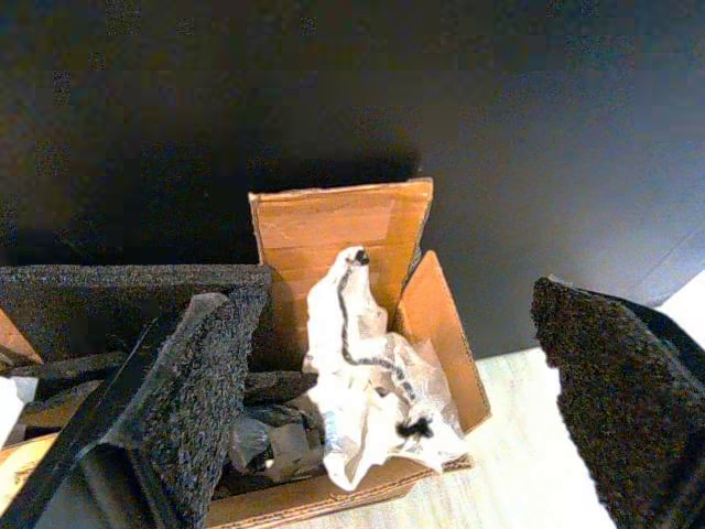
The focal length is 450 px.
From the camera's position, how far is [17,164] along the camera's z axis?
29.8 centimetres

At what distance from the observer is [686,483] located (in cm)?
6.3

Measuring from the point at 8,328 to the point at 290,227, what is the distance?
0.277 metres

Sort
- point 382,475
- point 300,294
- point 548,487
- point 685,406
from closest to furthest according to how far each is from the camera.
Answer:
point 685,406, point 382,475, point 300,294, point 548,487

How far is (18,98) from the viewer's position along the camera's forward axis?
263mm

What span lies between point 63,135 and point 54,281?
133 millimetres

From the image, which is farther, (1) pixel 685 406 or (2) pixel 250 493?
(2) pixel 250 493

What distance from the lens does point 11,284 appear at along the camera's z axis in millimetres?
354

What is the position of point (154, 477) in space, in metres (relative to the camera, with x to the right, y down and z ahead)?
(-0.028, 0.031, 0.063)

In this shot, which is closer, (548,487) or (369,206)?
(369,206)

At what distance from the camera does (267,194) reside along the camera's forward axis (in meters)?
0.335

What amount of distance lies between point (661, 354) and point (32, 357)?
519 millimetres

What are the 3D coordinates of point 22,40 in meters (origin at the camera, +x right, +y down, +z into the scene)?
(-0.177, -0.117, 0.239)

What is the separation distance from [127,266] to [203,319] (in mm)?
336

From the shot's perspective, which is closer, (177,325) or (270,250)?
(177,325)

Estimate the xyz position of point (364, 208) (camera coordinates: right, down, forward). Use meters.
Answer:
(0.009, -0.041, 0.366)

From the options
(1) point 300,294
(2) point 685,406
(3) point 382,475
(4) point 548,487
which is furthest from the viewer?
(4) point 548,487

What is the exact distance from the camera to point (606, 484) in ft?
0.265

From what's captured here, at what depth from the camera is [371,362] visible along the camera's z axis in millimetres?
356

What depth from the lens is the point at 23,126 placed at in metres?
0.277

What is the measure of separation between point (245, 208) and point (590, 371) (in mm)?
326

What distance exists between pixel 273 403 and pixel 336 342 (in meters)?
0.099

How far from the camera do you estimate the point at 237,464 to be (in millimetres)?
373
